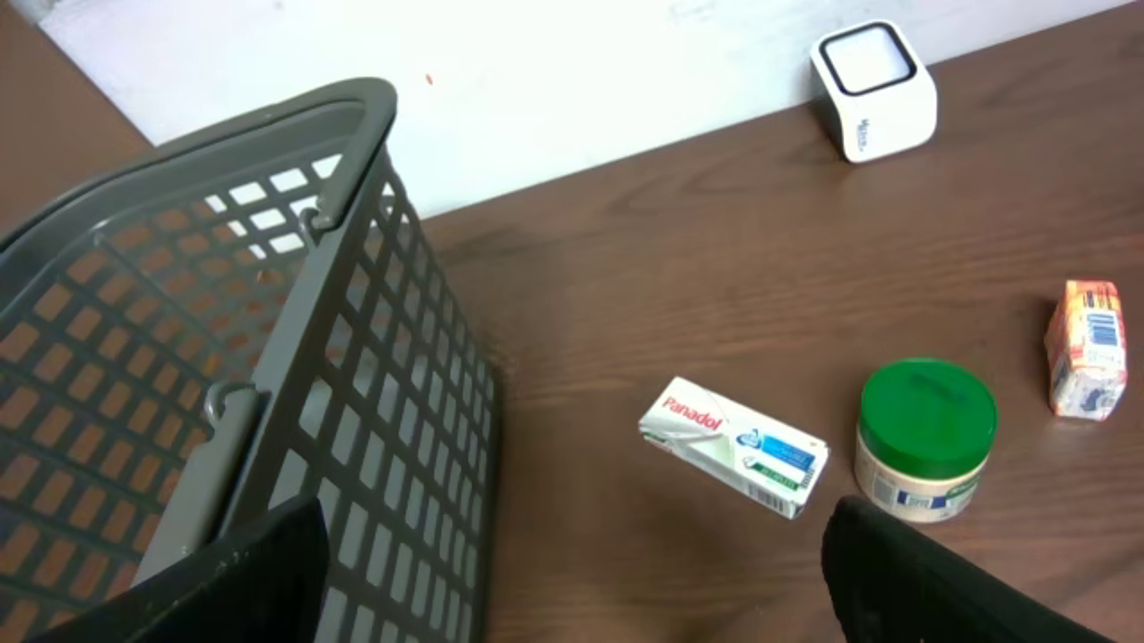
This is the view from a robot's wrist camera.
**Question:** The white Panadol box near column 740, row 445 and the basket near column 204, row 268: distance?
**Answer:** 42.4 cm

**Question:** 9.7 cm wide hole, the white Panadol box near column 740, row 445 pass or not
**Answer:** Yes

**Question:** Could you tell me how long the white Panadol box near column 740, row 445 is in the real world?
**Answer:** 12.1 cm

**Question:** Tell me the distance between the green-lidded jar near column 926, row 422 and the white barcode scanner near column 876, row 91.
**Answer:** 37.0 cm

